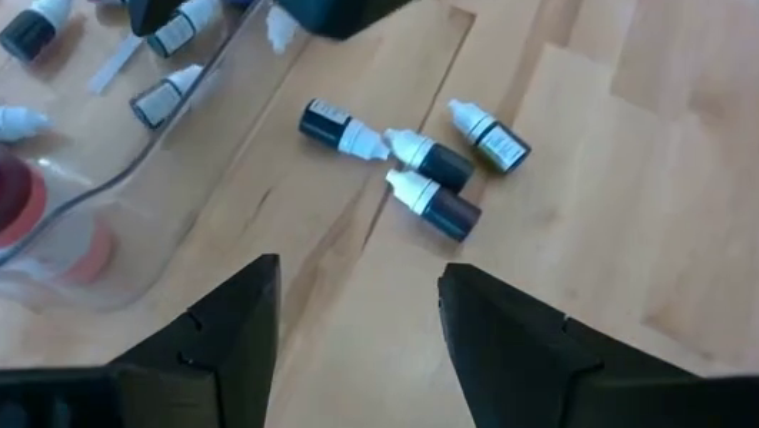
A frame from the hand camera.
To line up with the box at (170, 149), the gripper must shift left.
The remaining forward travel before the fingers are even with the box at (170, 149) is one hundred forty-two millimetres.
